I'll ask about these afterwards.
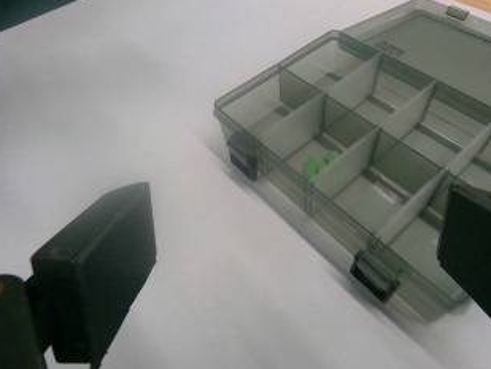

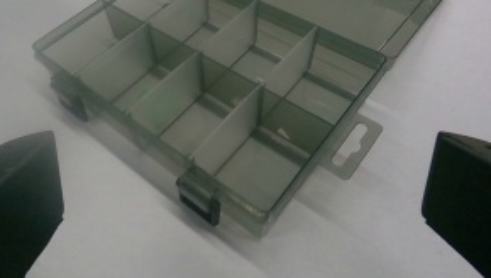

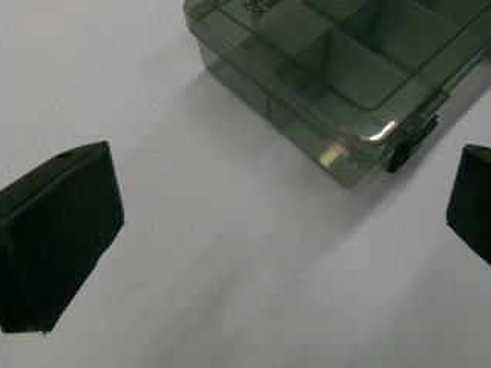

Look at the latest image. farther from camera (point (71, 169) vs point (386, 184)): Point (386, 184)
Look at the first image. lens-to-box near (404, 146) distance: 20.9 centimeters
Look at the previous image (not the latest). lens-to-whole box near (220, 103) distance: 25.9 centimeters
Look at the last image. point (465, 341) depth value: 14.5 centimeters
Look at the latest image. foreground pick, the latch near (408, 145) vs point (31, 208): Point (31, 208)
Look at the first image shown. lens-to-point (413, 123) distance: 25.9 centimeters
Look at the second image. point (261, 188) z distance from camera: 22.5 centimeters
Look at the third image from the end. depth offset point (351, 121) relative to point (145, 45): -14.4 centimeters
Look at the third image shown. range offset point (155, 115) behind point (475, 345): 6.6 centimeters
